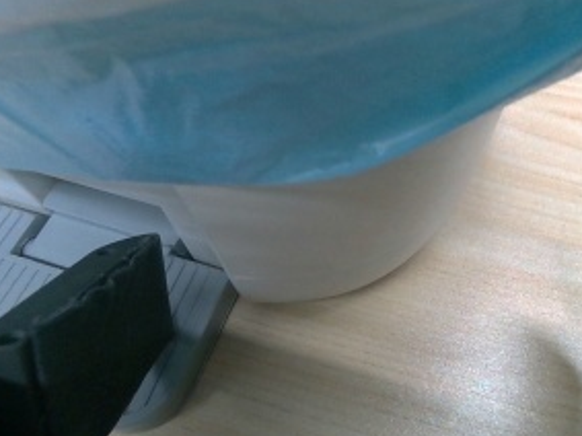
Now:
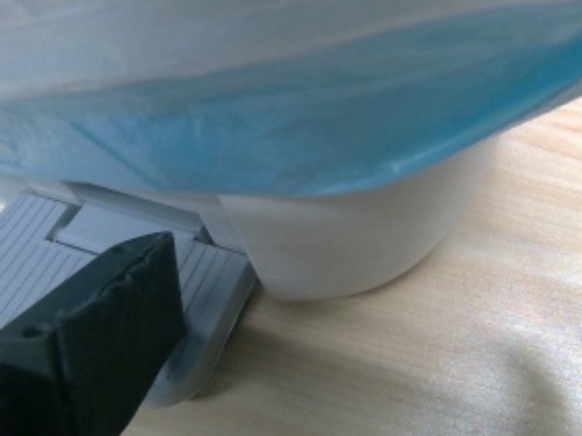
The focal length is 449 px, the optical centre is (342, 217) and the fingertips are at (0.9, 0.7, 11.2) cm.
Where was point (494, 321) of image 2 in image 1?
[490, 324]
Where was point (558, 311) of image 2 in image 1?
[558, 312]
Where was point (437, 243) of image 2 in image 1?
[427, 239]
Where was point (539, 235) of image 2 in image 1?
[537, 229]
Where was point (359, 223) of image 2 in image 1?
[341, 218]
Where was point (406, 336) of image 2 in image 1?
[394, 340]
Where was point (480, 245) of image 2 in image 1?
[473, 241]
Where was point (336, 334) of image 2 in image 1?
[317, 339]
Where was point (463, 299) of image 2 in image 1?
[457, 299]
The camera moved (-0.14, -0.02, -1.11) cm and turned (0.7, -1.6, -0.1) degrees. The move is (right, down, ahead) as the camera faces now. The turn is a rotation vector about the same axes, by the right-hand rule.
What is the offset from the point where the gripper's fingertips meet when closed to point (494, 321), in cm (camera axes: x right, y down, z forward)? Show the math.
Match in image 1: (490, 324)
Lens distortion: small
Without the rotation = (490, 324) rotated by (-0.7, 1.6, 0.1) degrees = (504, 331)
Disparity in x = 504 − 494 = 10 px
Pixels from centre = 504 − 342 = 162 px
Depth = (focal length × move right − pixels from centre × move ahead) / disparity = (449 × (-0.14) − 162 × (-1.11)) / 10 = (-62.86 − (-179.82)) / 10 = 116.96 / 10 = 11.7 cm
Right of the camera = (x − centre x) × depth / focal length = (494 − 342) × 11.7 / 449 = 4.0 cm
Down from the camera = (y − centre y) × depth / focal length = (321 − 217) × 11.7 / 449 = 2.7 cm
Offset = (right, down, depth) − fingertips = (4.0, 2.7, 11.7) − (0.9, 0.7, 11.2) = (3.1, 2.0, 0.5) cm
Between the fingers? no
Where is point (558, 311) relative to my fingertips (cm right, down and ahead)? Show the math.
Match in image 1: (558, 312)
Lens distortion: small
Without the rotation = (558, 312) rotated by (-0.7, 1.6, 0.1) degrees = (574, 320)
Disparity in x = 574 − 558 = 16 px
Pixels from centre = 574 − 342 = 232 px
Depth = (focal length × move right − pixels from centre × move ahead) / disparity = (449 × (-0.14) − 232 × (-1.11)) / 16 = (-62.86 − (-257.52)) / 16 = 194.66 / 16 = 12.2 cm
Right of the camera = (x − centre x) × depth / focal length = (558 − 342) × 12.2 / 449 = 5.9 cm
Down from the camera = (y − centre y) × depth / focal length = (311 − 217) × 12.2 / 449 = 2.6 cm
Offset = (right, down, depth) − fingertips = (5.9, 2.6, 12.2) − (0.9, 0.7, 11.2) = (5.0, 1.9, 1.0) cm
Between the fingers? no
